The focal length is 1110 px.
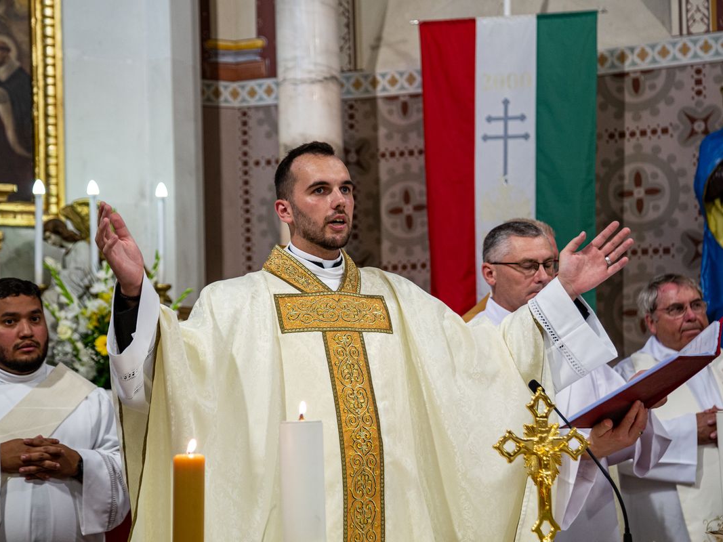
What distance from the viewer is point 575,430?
2717mm

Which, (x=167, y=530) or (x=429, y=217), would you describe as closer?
(x=167, y=530)

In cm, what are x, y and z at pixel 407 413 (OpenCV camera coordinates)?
(16, 48, 374)

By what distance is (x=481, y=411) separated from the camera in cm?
375

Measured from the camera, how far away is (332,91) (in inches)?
299

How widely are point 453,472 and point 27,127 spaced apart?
4385 mm

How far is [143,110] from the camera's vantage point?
725cm

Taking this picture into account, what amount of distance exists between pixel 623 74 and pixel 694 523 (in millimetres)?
3786

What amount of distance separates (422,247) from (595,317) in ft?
14.5

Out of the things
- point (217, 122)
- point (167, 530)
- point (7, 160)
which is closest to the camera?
point (167, 530)

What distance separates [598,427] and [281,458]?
4.47 feet

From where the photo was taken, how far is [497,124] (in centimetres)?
756

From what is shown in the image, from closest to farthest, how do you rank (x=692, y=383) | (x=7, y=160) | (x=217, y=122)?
(x=692, y=383) → (x=7, y=160) → (x=217, y=122)

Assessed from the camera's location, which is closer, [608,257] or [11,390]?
[608,257]

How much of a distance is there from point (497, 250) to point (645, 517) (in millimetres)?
1500

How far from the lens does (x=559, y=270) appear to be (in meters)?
3.60

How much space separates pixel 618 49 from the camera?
797 centimetres

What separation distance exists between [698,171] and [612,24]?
53.3 inches

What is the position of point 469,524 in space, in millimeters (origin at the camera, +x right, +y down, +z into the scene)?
(358, 835, 3666)

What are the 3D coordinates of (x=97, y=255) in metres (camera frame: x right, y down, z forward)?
(-1.35, -0.08, 5.70)

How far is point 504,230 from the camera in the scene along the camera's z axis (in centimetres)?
502

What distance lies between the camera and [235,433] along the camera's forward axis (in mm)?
3515

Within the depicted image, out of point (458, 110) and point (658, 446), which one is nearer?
point (658, 446)
